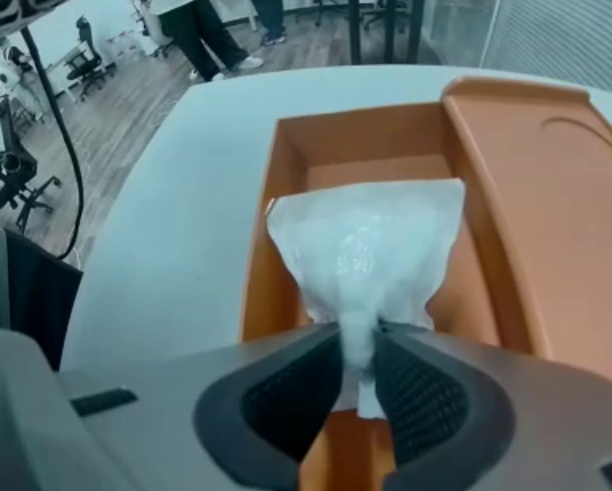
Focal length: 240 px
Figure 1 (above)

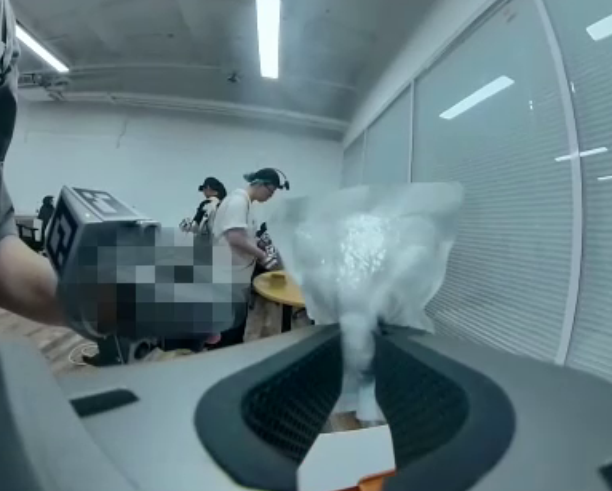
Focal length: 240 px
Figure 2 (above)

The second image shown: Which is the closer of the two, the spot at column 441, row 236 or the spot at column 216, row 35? The spot at column 441, row 236, by the look of it.
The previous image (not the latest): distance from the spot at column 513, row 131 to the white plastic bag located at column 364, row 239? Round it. roughly 0.12 m
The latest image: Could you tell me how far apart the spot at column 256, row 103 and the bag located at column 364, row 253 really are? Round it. Roughly 4.03 m.
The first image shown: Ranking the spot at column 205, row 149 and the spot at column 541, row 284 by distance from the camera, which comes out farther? I think the spot at column 205, row 149.
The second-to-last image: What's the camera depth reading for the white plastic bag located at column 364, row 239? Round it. 0.11 m, roughly.
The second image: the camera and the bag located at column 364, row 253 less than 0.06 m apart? no
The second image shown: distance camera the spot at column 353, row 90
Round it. About 2.98 m.
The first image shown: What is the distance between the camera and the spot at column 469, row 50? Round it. Around 0.99 m.
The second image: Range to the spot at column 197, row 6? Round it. It's about 2.08 m away.
